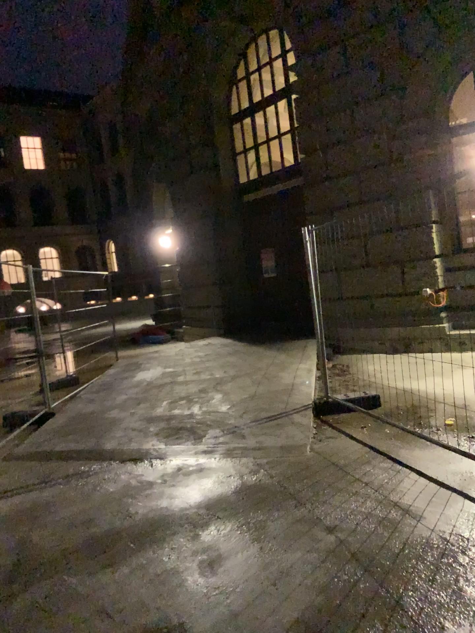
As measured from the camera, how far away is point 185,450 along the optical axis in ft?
15.0

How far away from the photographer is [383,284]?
13.9 ft

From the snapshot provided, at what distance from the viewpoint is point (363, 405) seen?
15.0 feet

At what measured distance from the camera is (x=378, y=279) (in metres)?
4.28

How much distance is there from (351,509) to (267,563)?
737 mm

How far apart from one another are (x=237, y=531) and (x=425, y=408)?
1744 mm

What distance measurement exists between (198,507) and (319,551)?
97cm

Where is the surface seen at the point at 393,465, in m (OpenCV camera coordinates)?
(1.12, 1.11, 3.78)

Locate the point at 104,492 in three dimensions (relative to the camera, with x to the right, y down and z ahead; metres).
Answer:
(-0.96, 1.33, 3.84)

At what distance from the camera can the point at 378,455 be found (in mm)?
3998

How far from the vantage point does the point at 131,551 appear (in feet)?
9.50

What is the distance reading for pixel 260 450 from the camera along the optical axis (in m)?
4.40

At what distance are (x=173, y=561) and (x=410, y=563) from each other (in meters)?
1.18

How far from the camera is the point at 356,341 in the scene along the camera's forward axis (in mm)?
4781

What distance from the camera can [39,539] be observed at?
3.18 metres

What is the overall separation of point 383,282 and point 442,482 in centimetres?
158

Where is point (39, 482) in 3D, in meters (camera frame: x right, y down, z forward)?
(-1.56, 1.37, 4.20)
